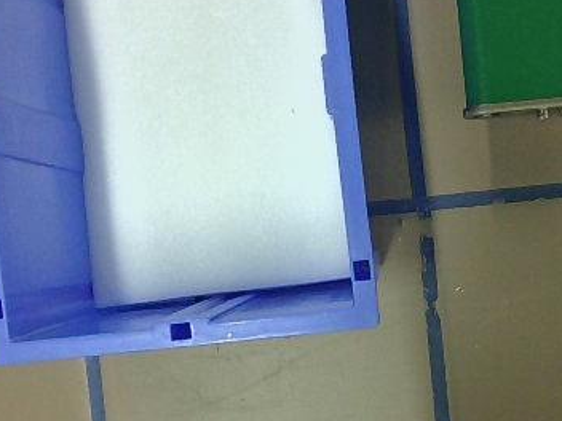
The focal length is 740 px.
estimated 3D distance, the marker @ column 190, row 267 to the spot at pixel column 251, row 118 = no marker in view
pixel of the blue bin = column 19, row 195
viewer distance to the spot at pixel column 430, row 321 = 498 mm
